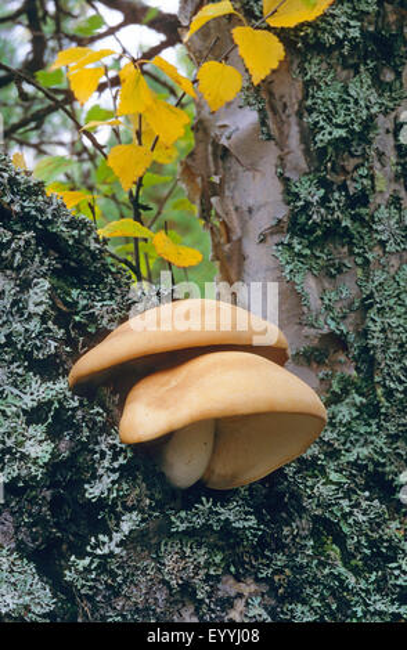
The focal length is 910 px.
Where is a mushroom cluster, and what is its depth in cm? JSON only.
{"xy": [205, 393], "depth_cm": 51.2}
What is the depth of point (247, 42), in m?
0.67
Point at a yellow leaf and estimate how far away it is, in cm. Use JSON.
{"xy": [259, 51], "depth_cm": 67.1}
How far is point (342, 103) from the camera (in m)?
0.71
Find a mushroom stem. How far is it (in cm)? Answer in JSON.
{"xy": [187, 454], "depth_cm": 55.2}
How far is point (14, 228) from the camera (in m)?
0.58
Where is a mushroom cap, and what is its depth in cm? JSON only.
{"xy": [180, 338], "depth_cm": 53.8}
